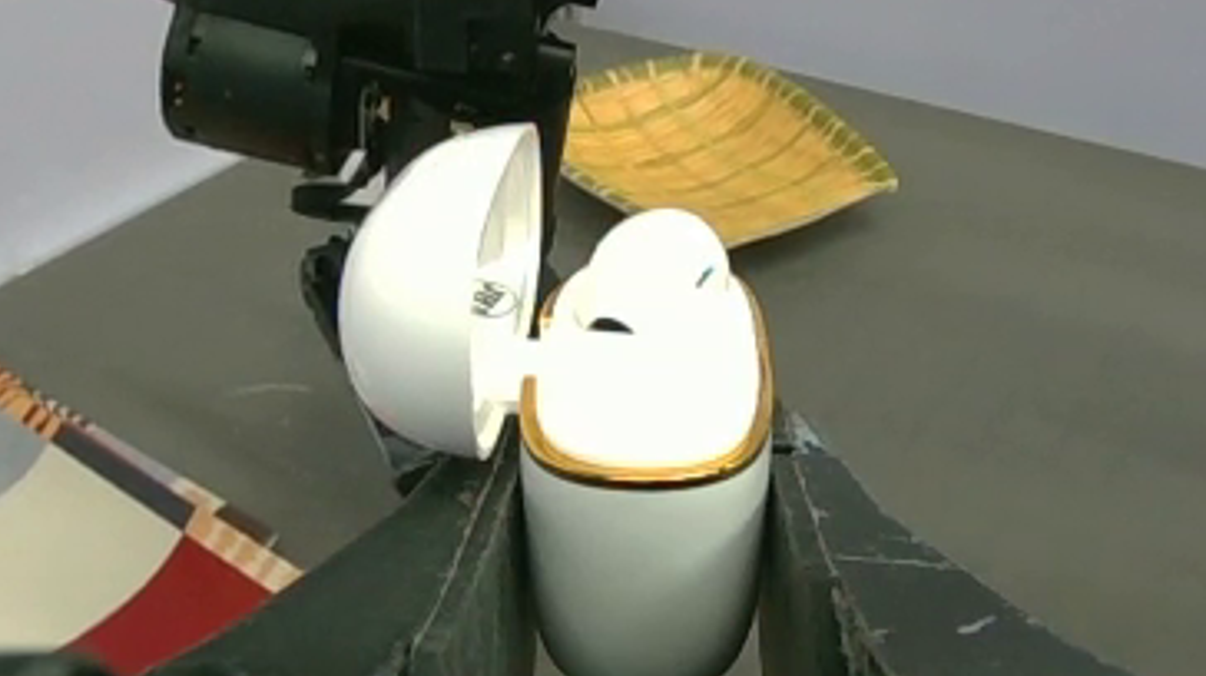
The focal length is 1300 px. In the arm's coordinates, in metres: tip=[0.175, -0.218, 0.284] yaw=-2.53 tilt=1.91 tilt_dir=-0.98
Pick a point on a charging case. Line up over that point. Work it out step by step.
Charging case: at (634, 382)
Where the gripper would land: (648, 437)
Gap right in the picture ~ 0.001 m
Gap up in the picture ~ -0.026 m (measured parallel to the ground, though from here the point appears above the landing spot)
Picture right, in the arm's axes = (cos(yaw), sin(yaw)) = (cos(-2.53), sin(-2.53)) = (-0.819, -0.574)
Picture up, in the arm's axes = (-sin(yaw), cos(yaw)) = (0.574, -0.819)
Move = gap right * picture right + gap up * picture up = 0.001 * (-0.819, -0.574) + (-0.026) * (0.574, -0.819) = (-0.016, 0.021) m
Goal = tip + move = (0.175, -0.218) + (-0.016, 0.021) = (0.159, -0.197) m
Distance to move = sqrt((-0.016)**2 + 0.021**2) = 0.026 m
Lined up to begin with (within 0.02 m)? 0.026 >= 0.02, so no
